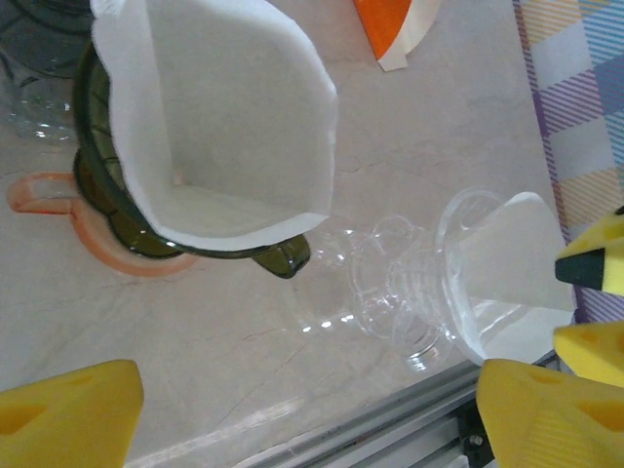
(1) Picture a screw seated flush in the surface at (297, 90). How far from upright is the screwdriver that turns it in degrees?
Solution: Around 58 deg.
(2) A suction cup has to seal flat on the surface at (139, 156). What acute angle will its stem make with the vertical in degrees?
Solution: Around 59 deg.
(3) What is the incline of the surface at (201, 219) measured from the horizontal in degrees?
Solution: Around 59 deg.
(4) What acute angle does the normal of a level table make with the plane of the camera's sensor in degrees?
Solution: Around 55 deg.
